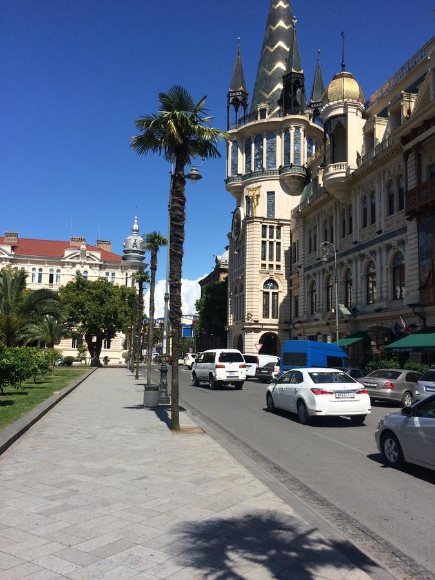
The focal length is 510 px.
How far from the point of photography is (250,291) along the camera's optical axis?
182 ft

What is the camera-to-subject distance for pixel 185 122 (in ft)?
41.2

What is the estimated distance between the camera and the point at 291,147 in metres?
56.1

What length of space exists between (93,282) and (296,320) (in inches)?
1002

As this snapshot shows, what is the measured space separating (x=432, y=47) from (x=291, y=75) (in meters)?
27.8

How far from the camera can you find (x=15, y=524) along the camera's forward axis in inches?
205

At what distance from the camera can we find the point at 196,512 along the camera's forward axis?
5.75 meters

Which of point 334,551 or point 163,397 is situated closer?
point 334,551

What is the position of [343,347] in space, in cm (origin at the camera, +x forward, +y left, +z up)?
(3684, -921, -416)

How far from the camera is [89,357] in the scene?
73.8 metres

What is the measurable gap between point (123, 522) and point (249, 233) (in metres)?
51.8

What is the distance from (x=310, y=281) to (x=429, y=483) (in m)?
41.0

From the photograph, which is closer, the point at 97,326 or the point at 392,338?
the point at 392,338

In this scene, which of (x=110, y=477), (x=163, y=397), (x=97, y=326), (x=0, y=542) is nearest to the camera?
(x=0, y=542)

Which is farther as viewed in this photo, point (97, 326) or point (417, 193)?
point (97, 326)

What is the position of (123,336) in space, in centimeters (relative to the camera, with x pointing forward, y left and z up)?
(7869, 1465, -717)

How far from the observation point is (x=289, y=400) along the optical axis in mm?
14812

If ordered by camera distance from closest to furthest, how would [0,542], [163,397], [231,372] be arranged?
1. [0,542]
2. [163,397]
3. [231,372]

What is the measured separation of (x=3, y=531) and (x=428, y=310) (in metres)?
27.2

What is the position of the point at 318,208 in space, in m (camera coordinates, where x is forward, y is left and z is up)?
(46.22, -9.25, 7.46)

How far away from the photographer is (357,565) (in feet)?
14.6

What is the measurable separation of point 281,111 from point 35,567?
5970 cm

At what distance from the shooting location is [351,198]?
39.4 metres
